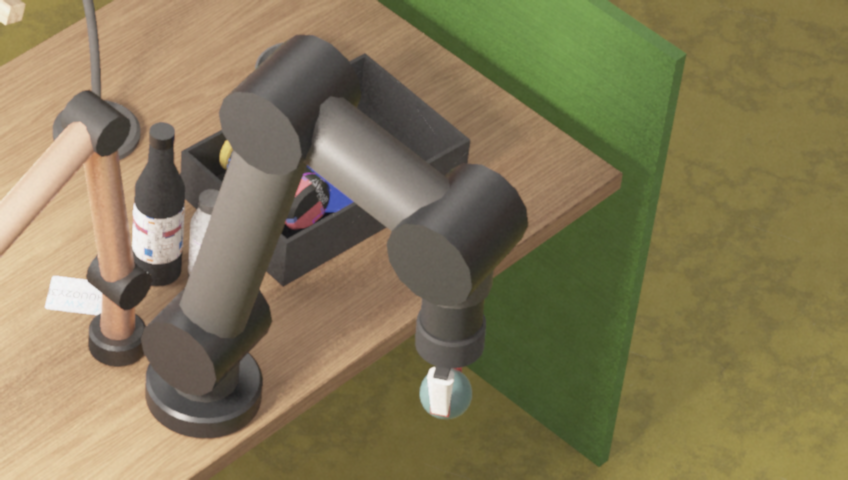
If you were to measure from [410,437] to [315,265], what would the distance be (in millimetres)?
696

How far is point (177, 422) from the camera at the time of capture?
3.74m

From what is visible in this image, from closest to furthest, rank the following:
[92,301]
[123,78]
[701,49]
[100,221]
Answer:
[100,221] → [92,301] → [123,78] → [701,49]

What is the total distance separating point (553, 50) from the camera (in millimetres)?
4205

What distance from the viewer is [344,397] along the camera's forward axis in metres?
4.64

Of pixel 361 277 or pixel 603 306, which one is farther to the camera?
pixel 603 306

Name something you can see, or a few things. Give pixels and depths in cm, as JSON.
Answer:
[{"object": "card", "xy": [73, 296], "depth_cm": 389.6}]

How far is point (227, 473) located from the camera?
4525 millimetres

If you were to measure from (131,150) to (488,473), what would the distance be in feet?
2.65

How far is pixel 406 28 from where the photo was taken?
168.84 inches

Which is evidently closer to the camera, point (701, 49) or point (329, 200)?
point (329, 200)

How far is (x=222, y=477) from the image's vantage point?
451.9cm

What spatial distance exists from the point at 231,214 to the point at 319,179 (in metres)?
0.44

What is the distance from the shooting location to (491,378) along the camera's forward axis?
4675 mm

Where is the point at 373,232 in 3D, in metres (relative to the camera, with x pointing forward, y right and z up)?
(4.009, -0.062, 0.009)

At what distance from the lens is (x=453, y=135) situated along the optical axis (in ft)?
13.30

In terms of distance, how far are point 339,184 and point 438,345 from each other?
210 mm

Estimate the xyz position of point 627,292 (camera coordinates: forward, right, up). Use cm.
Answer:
(434.5, 27.2, -7.0)
